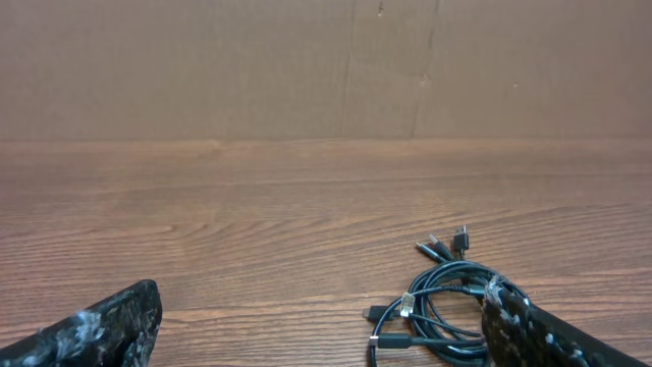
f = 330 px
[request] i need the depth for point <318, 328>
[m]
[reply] 0.278 meters or so.
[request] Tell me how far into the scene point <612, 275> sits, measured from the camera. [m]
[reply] The camera is 0.352 meters from point <612, 275>.
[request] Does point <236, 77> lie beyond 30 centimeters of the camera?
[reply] Yep.
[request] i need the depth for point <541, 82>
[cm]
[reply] I'd estimate 65.3 centimeters.
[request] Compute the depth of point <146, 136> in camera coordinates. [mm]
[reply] Approximately 579 millimeters.
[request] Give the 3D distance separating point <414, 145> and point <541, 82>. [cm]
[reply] About 29.3 centimeters, straight-line.
